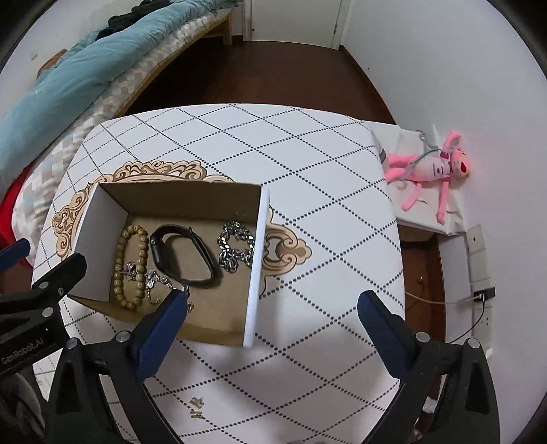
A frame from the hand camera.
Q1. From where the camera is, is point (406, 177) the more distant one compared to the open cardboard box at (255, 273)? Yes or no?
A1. yes

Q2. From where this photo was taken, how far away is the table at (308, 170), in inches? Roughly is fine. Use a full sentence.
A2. In camera coordinates, the table at (308, 170) has a depth of 10 in.

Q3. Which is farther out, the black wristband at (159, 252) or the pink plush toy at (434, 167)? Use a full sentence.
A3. Seen from the camera, of the black wristband at (159, 252) and the pink plush toy at (434, 167) the further one is the pink plush toy.

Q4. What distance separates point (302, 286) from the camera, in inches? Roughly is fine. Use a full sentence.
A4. The distance between the lens and point (302, 286) is 8 in.

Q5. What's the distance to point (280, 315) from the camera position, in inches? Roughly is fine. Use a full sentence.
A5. The depth of point (280, 315) is 8 in.

